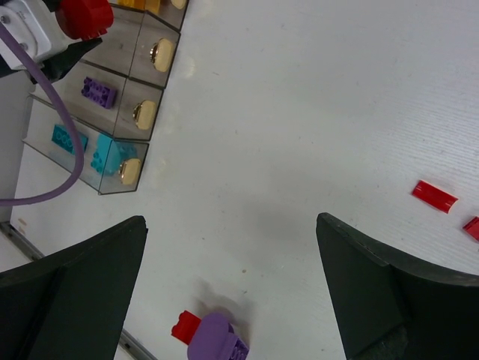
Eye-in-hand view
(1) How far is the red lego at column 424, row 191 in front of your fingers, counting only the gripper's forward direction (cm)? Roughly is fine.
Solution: 9 centimeters.
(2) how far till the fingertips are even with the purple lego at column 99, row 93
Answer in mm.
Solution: 316 millimeters along the approach axis.
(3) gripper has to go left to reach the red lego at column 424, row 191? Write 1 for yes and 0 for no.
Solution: 0
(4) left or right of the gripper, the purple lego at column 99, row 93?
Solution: That's left.
